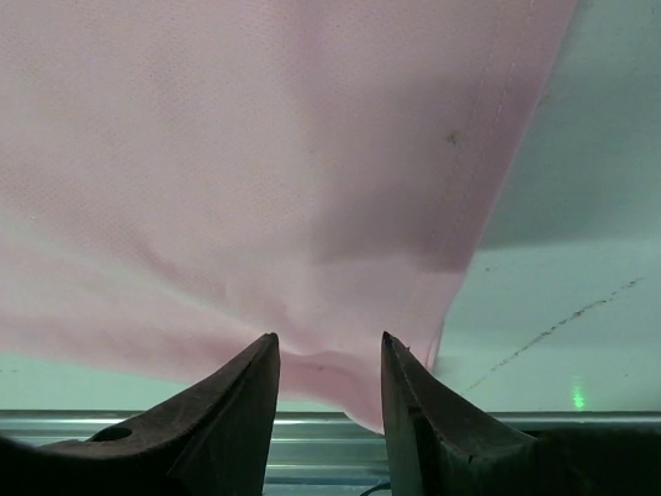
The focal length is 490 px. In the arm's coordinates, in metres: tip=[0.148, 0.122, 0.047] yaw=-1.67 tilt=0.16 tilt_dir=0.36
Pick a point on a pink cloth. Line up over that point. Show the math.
Pink cloth: pixel (189, 175)
Going straight down, the gripper lands at: (340, 264)
Error right in the image ≈ -0.048 m
Error up in the image ≈ 0.036 m
Image right, in the arm's axes = (cos(yaw), sin(yaw)) = (cos(-1.67), sin(-1.67)) = (-0.099, -0.995)
Image up, in the arm's axes = (-sin(yaw), cos(yaw)) = (0.995, -0.099)
Move = error right × image right + error up × image up = -0.048 × (-0.099, -0.995) + 0.036 × (0.995, -0.099) = (0.041, 0.044) m
Target = tip + move = (0.148, 0.122) + (0.041, 0.044) = (0.189, 0.166) m
Distance to move = √(0.041² + 0.044²) = 0.060 m
Lined up to begin with (within 0.02 m)? 0.060 ≥ 0.02, so no
